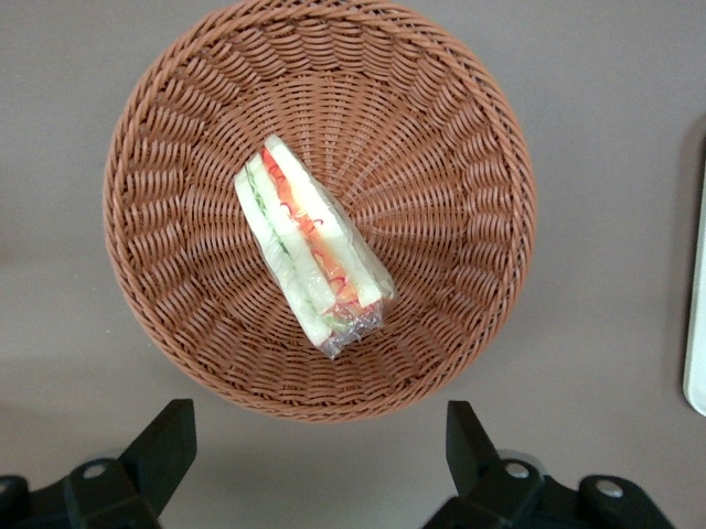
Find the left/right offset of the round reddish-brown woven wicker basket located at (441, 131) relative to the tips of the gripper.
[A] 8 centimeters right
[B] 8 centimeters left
A
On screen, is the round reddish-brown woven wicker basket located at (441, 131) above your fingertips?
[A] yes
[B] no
A
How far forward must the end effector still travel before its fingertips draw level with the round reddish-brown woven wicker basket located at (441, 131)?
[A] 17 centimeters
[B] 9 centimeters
A
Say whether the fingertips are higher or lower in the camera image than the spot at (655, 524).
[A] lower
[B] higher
B
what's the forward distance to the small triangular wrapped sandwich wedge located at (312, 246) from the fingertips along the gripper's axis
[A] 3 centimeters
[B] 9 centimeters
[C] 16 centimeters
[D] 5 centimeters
B
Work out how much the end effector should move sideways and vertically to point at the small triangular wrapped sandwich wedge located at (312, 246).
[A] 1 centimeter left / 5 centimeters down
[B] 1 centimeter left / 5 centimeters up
B
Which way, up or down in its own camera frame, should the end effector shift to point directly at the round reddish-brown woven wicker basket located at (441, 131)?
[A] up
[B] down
A
